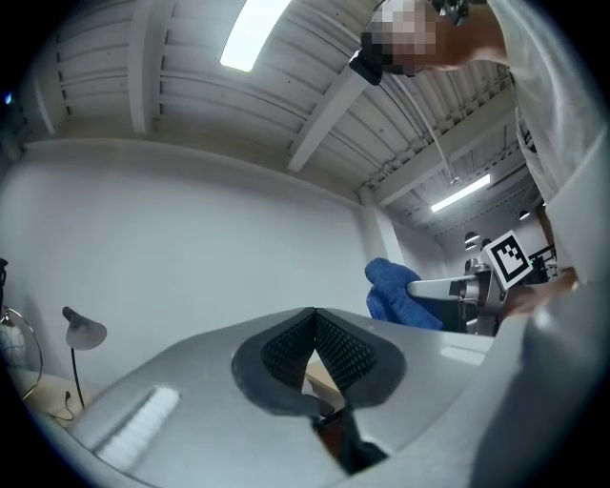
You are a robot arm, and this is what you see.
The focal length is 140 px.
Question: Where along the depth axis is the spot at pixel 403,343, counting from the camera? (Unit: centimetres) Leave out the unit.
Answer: 5.5

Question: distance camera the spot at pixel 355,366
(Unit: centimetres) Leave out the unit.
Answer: 6.3

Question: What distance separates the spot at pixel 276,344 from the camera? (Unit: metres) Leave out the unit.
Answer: 0.068

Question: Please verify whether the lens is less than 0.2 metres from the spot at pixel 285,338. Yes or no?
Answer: Yes.

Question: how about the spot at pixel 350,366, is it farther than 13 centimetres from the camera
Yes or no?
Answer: No.

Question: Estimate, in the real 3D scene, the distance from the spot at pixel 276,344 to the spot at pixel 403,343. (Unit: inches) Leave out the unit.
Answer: 2.6

